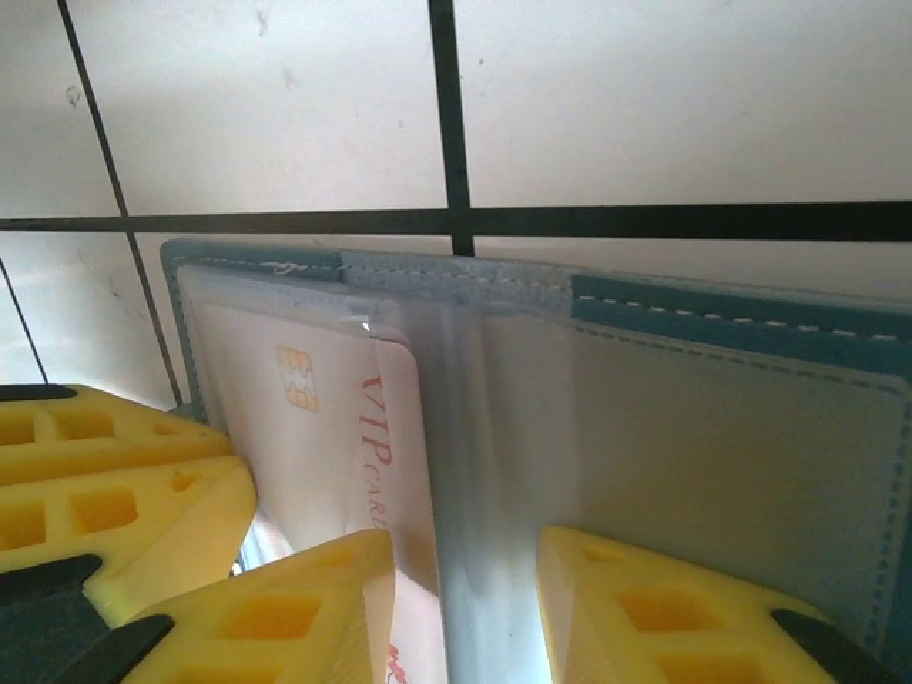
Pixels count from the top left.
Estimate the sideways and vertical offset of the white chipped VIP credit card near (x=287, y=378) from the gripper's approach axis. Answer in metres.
Left: 0.032 metres, up: 0.023 metres.
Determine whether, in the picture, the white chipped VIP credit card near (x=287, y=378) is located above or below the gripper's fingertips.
Above.
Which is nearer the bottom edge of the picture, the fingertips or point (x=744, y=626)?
Point (x=744, y=626).
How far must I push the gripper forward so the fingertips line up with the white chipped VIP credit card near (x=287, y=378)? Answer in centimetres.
Approx. 1.9 centimetres.
